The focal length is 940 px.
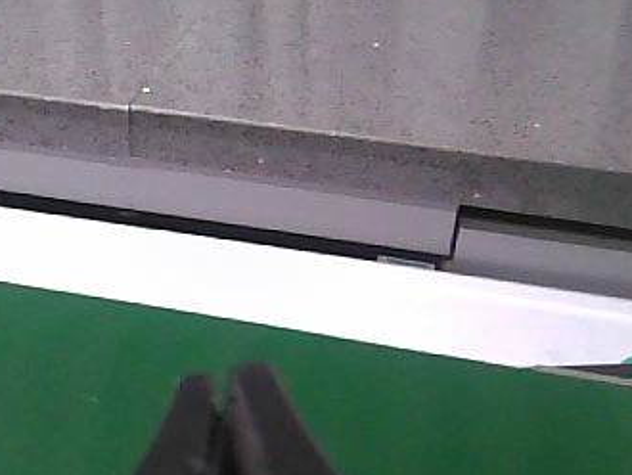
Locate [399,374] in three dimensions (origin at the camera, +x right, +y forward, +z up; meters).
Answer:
(0.038, 0.452, -0.064)

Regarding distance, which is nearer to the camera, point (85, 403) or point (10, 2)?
point (85, 403)

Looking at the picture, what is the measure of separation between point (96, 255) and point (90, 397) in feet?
0.746

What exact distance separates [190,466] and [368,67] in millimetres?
629

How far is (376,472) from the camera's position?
40.2cm

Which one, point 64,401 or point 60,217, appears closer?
point 64,401

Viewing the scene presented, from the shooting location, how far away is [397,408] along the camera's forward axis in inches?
17.03

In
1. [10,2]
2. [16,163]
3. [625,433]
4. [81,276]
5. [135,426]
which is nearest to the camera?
[135,426]

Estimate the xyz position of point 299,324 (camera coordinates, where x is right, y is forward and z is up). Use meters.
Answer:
(-0.010, 0.585, -0.053)

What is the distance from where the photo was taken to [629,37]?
0.791 meters

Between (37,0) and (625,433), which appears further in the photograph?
(37,0)

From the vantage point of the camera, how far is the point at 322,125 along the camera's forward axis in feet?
2.006

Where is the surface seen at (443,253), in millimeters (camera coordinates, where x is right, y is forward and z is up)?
(85, 653, -11)

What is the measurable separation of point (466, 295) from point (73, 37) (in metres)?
0.350

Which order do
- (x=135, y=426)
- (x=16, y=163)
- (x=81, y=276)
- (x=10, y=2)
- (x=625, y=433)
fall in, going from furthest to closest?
(x=10, y=2), (x=16, y=163), (x=81, y=276), (x=625, y=433), (x=135, y=426)

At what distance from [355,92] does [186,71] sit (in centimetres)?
12.2

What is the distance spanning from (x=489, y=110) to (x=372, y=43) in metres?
0.133

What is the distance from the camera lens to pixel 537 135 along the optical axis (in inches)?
24.49

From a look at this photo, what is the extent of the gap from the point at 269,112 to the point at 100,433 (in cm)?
28.3

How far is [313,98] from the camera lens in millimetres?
645

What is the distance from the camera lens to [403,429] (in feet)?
1.388

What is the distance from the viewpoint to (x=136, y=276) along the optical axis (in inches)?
24.29

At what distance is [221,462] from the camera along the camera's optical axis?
90mm
